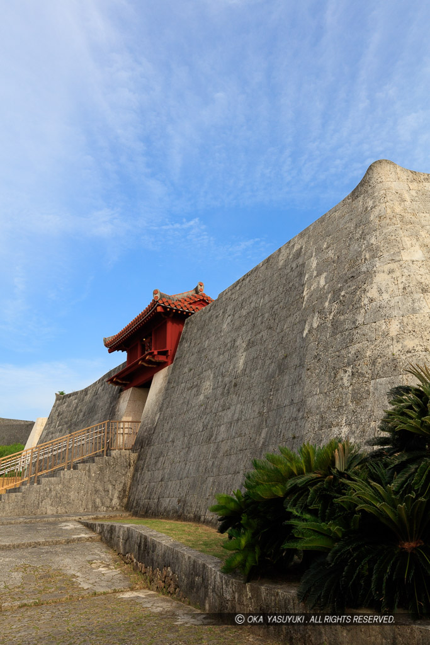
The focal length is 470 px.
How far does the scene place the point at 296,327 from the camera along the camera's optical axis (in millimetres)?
9312

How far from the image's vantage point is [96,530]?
388 inches

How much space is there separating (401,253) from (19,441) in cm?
3394

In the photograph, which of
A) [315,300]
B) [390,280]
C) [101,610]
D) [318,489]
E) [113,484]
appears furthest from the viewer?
[113,484]

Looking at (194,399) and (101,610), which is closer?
(101,610)

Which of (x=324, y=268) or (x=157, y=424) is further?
(x=157, y=424)

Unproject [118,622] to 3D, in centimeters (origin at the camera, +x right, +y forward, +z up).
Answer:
(-108, 517, -332)

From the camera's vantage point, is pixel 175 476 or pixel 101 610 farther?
pixel 175 476

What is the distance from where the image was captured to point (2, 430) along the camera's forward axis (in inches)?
1395

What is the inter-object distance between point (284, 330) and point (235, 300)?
3.64m

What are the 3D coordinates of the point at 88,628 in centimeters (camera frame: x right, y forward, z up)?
(-136, 500, -328)

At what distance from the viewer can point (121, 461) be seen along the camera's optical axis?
1438cm

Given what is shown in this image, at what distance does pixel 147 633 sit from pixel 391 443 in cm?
309

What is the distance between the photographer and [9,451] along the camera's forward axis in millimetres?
28094

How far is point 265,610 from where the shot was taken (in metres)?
4.36

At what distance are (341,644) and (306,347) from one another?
5.52 metres

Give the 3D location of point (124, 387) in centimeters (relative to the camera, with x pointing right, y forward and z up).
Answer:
(-376, 1928, -270)

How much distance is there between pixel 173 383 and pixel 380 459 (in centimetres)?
1052

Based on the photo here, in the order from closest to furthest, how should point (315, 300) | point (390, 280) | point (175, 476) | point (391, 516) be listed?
point (391, 516), point (390, 280), point (315, 300), point (175, 476)

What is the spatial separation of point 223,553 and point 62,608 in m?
2.16

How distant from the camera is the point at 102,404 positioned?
21.1 meters

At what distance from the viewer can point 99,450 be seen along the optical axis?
15836 mm

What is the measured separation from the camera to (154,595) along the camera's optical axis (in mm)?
6383
